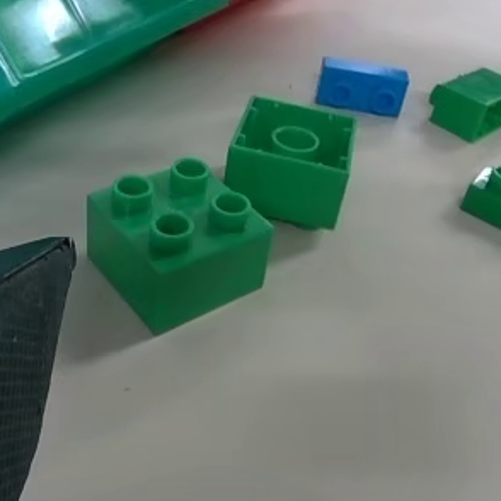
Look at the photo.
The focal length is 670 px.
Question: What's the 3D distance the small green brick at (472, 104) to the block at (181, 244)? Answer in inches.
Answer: approx 6 in

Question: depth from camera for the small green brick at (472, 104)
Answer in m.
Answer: Somewhere near 0.24 m.

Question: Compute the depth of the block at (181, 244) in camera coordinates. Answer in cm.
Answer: About 15 cm.

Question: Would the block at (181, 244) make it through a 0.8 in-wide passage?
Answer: No.

